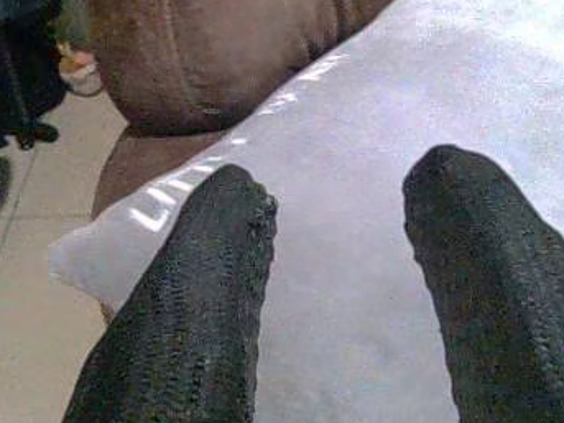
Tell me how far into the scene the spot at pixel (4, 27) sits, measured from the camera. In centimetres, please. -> 110.7 cm
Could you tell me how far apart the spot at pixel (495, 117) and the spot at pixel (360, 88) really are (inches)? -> 2.8 in
